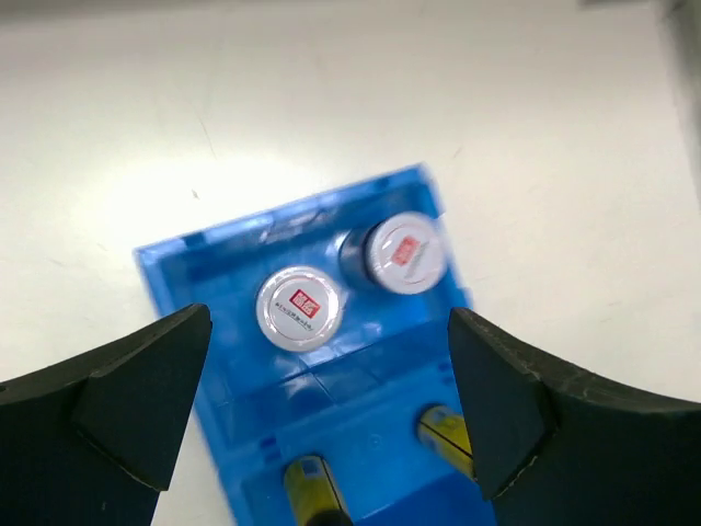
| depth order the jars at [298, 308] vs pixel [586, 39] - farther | Pixel [586, 39] |
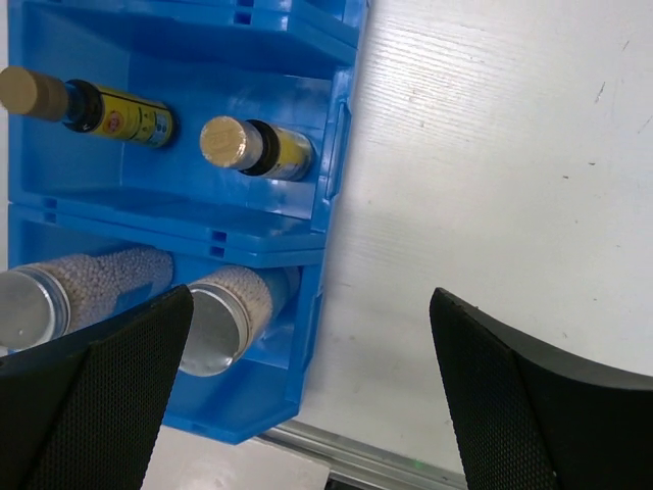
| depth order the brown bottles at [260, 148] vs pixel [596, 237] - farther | Pixel [596, 237] |
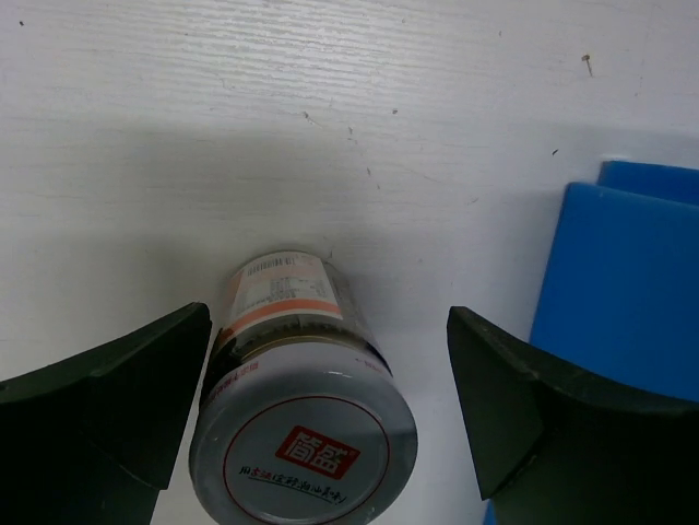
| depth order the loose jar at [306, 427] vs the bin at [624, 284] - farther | The bin |
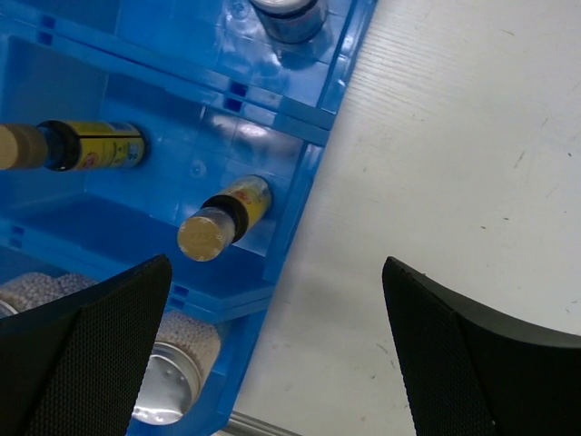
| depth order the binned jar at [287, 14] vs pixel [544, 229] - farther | Pixel [544, 229] |
